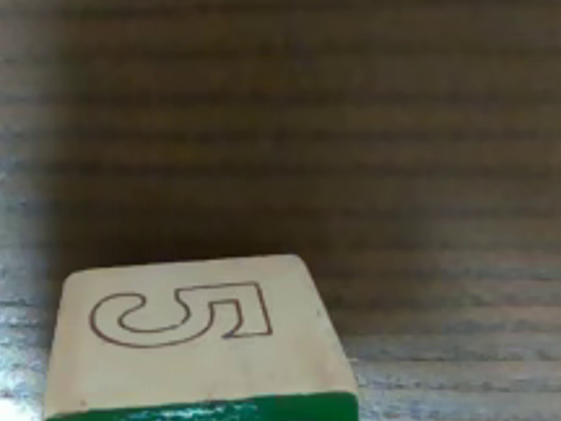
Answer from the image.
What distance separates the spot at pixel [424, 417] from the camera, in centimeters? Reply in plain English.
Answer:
The z-distance from the camera to the spot at pixel [424, 417] is 11.7 centimeters.
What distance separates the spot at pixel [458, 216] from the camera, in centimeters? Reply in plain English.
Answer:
The z-distance from the camera to the spot at pixel [458, 216] is 11.1 centimeters.
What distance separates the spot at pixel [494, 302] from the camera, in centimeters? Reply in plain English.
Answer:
The z-distance from the camera to the spot at pixel [494, 302] is 11.4 centimeters.
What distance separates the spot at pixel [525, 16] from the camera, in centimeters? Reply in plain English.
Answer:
The z-distance from the camera to the spot at pixel [525, 16] is 10.7 centimeters.
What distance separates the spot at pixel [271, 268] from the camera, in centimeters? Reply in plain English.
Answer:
The z-distance from the camera to the spot at pixel [271, 268] is 10.2 centimeters.
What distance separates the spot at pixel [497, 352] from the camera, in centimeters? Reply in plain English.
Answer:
The z-distance from the camera to the spot at pixel [497, 352] is 11.5 centimeters.
